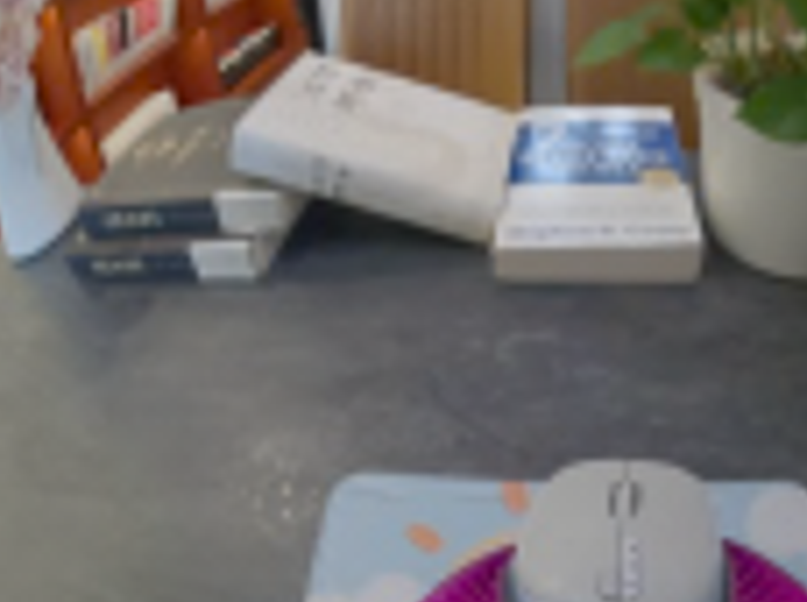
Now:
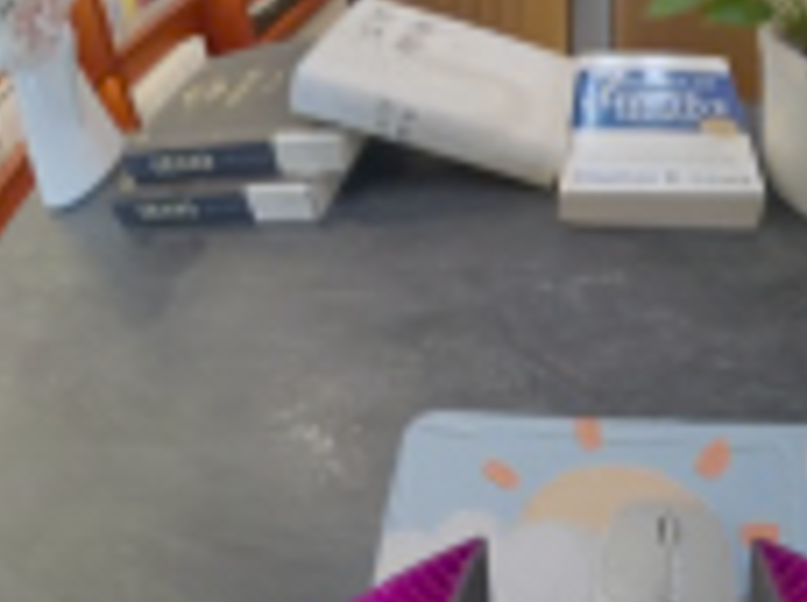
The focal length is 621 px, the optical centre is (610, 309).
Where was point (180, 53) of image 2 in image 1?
[151, 103]
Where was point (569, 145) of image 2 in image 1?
[505, 201]
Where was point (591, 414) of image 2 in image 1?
[519, 476]
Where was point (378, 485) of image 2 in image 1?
[306, 546]
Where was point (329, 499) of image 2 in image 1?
[258, 559]
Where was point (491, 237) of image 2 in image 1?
[426, 295]
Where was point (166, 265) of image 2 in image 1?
[115, 321]
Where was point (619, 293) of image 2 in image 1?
[552, 351]
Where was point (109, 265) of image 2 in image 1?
[63, 318]
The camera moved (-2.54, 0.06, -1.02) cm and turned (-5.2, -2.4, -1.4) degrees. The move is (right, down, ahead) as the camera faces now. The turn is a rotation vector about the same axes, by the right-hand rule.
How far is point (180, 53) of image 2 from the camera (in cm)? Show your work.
Same point in image 1: (151, 103)
Lens distortion: too large to triangulate
Depth ~ 181.6 cm
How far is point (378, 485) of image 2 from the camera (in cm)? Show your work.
Same point in image 1: (306, 546)
Lens distortion: too large to triangulate
Depth ~ 29.9 cm
